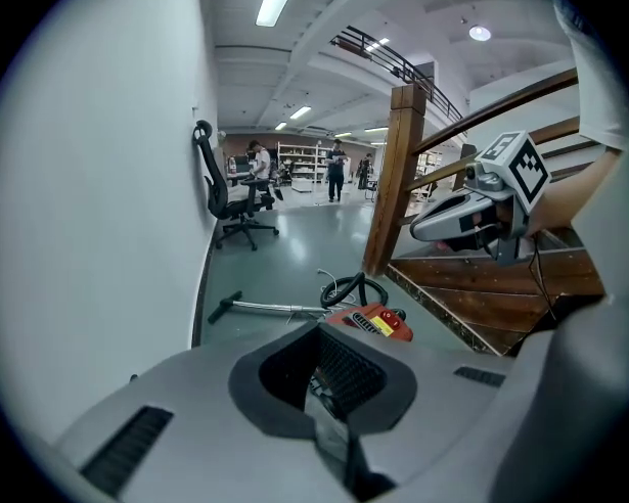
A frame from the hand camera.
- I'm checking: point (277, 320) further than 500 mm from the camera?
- Yep.
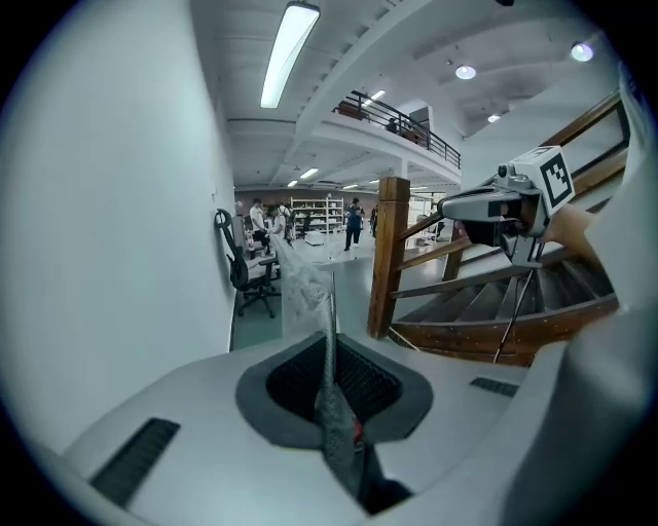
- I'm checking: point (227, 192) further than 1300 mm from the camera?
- Yep.
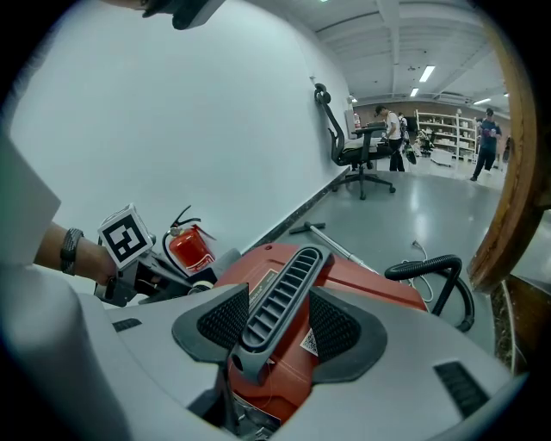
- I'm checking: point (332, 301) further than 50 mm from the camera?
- Yep.
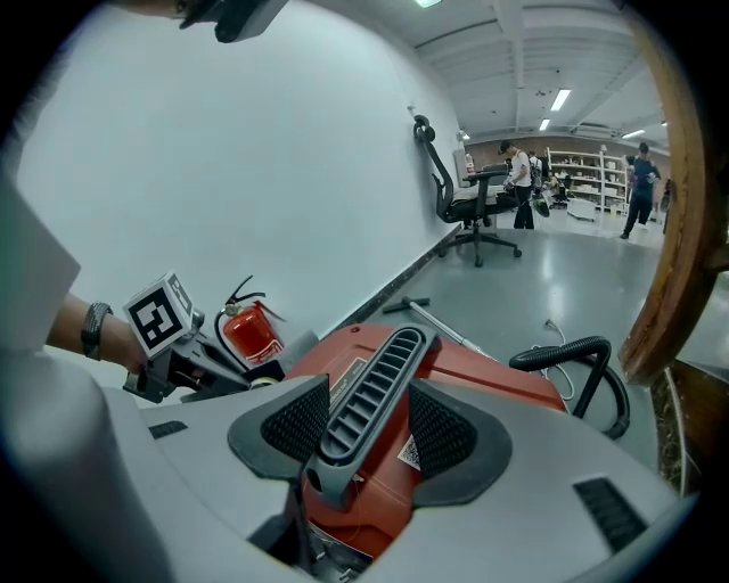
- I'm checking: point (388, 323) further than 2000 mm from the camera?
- Nope.
